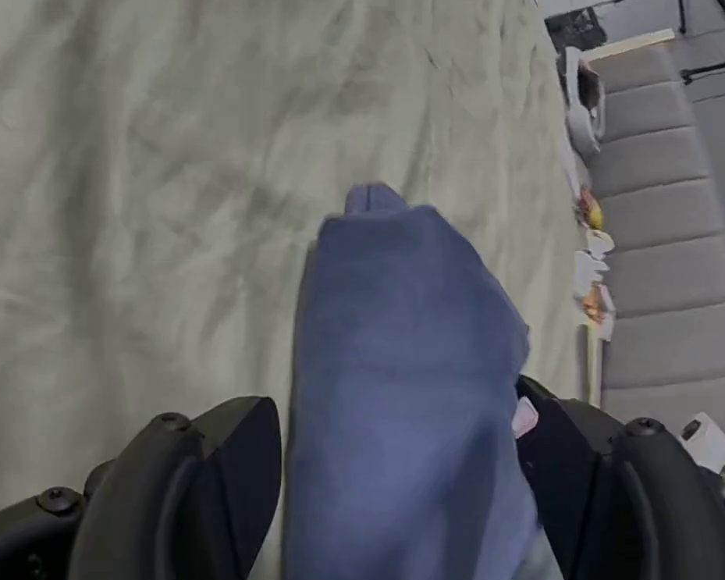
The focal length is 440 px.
Along the viewing direction, how far away is point (136, 68)?

From the viewpoint of this photo, point (136, 68) is 0.105 m away.

What's the distance from my viewpoint to point (540, 361)?

In camera coordinates, point (540, 361) has a depth of 0.453 m.

Tell me how far into the scene point (689, 339) sits, measured from the camera.

Looking through the camera, point (689, 339) is about 0.793 m away.

does point (122, 222) sit closer to the lens than point (644, 332) does
(yes/no)

Yes.

